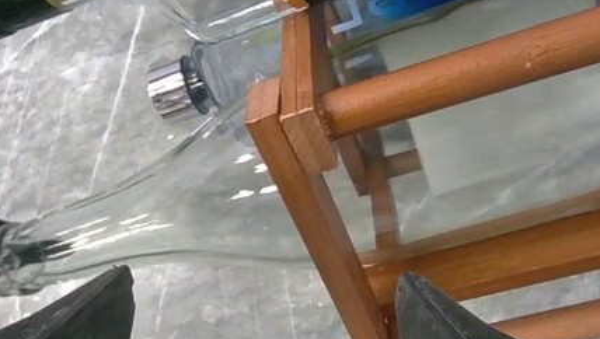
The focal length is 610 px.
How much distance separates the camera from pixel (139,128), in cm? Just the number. 42.5
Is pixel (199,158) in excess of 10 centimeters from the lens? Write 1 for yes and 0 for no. 1
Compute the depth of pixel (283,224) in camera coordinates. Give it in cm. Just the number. 22.2
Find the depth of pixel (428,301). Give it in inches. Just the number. 4.7
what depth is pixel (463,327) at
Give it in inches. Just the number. 4.1
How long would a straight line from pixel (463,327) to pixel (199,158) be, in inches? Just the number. 5.8
